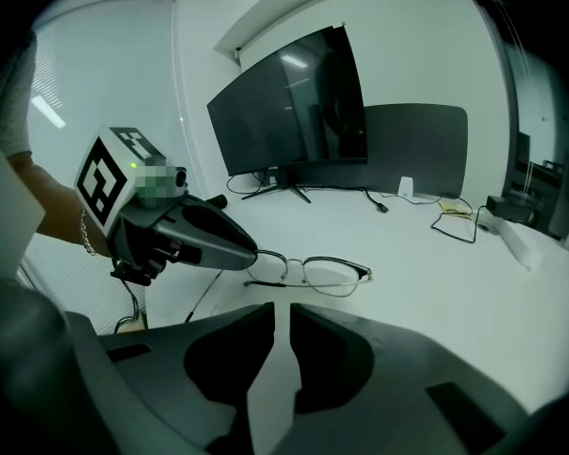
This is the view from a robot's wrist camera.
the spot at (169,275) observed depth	0.227 m
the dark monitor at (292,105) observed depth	0.349 m
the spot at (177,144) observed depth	0.646 m
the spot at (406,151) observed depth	0.303 m
